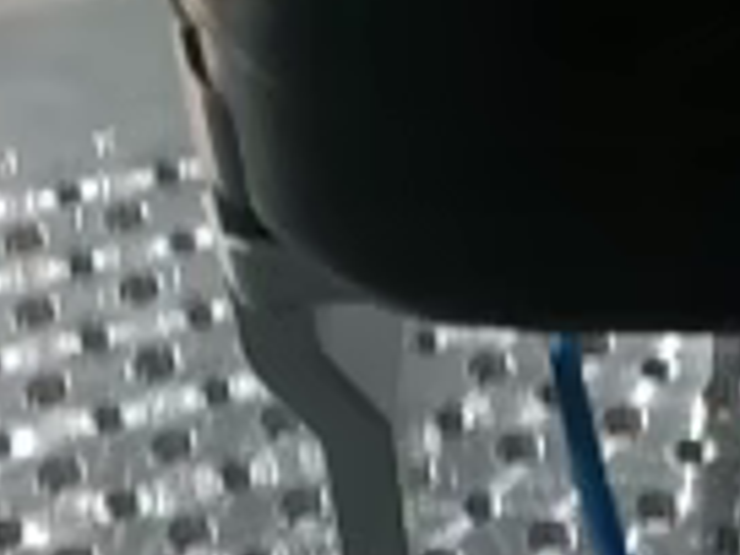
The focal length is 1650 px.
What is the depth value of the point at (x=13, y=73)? 38.2 cm
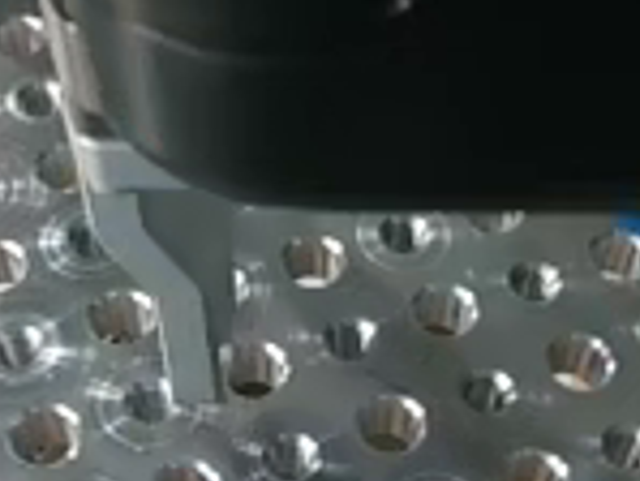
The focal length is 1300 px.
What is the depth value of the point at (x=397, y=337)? 17.9 cm
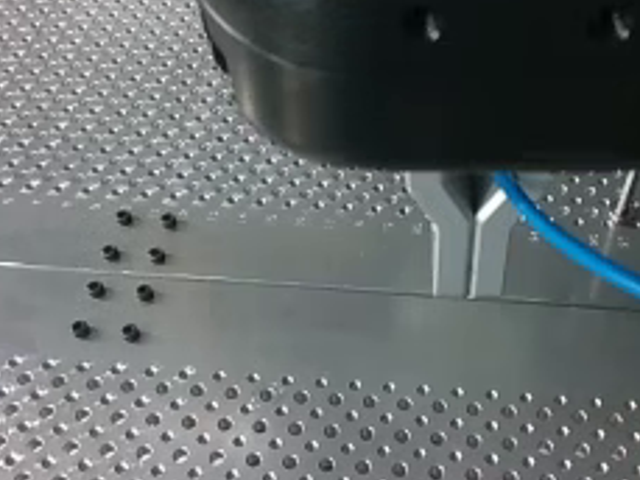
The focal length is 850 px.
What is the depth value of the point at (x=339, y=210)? 58.7 cm
